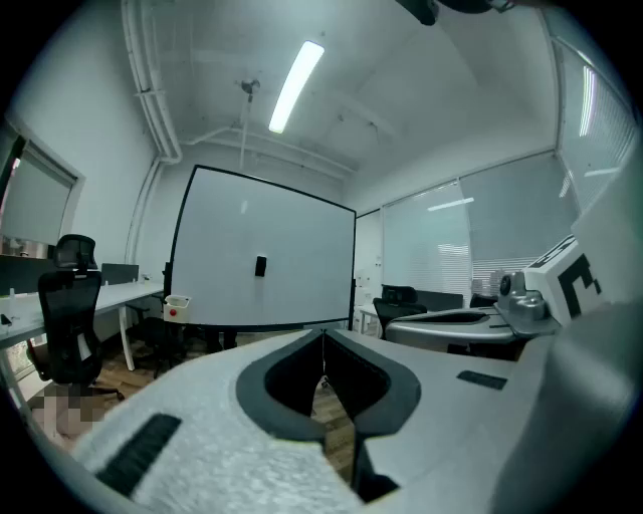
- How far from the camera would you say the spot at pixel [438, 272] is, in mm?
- Depth: 1509 millimetres.
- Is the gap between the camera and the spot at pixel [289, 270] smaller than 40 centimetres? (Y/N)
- N
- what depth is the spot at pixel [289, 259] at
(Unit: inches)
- Looks like 35.0 inches.
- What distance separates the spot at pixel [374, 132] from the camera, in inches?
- I'd estimate 81.7 inches.
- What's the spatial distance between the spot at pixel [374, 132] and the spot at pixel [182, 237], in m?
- The distance is about 2.963 metres.
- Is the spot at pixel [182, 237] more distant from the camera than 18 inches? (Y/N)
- Y
